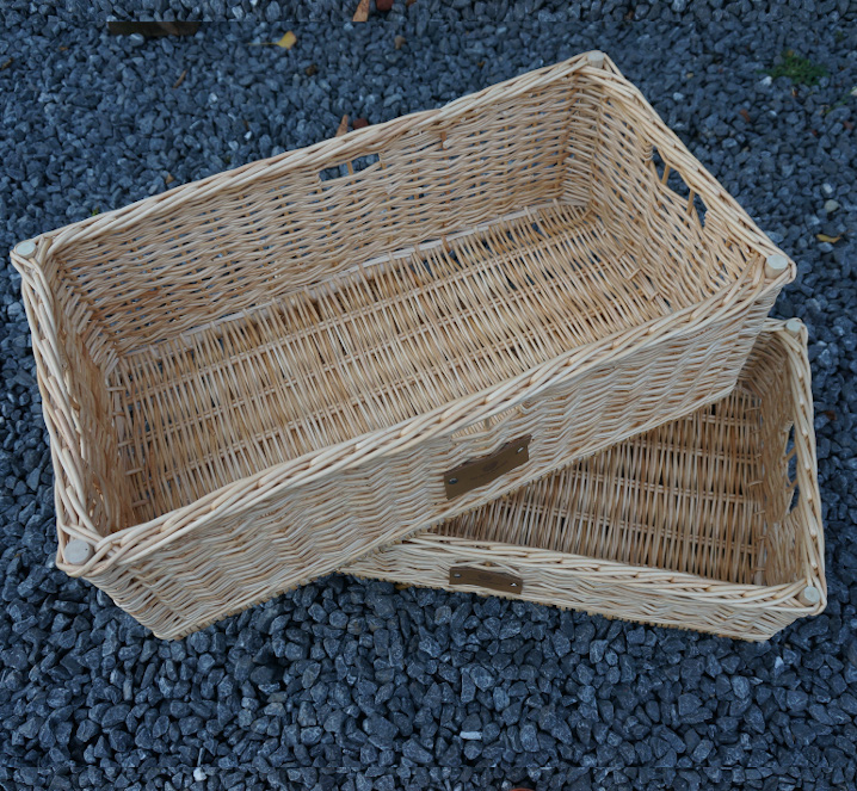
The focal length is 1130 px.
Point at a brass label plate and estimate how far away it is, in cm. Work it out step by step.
Position in the image: (486, 468)
Edge pixels: (445, 488), (531, 438)
Span in pixels = √((531 - 445)² + (488 - 438)²) = 99 px
Actual span ≈ 9.5 cm
Depth = focal length × actual span / span in pixels = 1130 × 9.5 / 99 = 108.4 cm
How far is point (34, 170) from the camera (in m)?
1.547
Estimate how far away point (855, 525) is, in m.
1.256
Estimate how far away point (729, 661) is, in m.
1.182
